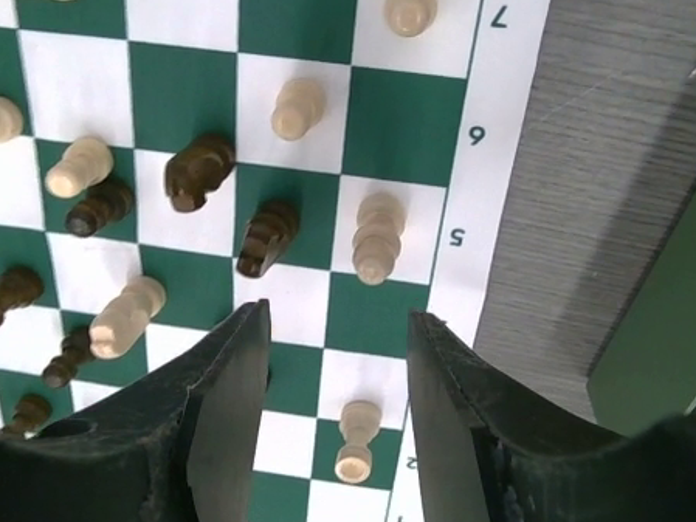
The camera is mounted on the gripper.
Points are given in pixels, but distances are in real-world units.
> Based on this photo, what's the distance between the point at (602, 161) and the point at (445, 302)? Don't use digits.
seven centimetres
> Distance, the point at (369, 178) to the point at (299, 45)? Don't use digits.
five centimetres
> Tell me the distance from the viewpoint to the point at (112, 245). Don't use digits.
twenty-three centimetres
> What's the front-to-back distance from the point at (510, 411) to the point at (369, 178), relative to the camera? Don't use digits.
twelve centimetres
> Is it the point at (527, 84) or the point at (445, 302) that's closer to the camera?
the point at (527, 84)
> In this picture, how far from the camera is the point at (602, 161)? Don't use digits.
twenty centimetres
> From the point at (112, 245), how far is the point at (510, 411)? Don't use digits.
nineteen centimetres
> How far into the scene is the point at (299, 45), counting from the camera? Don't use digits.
nineteen centimetres
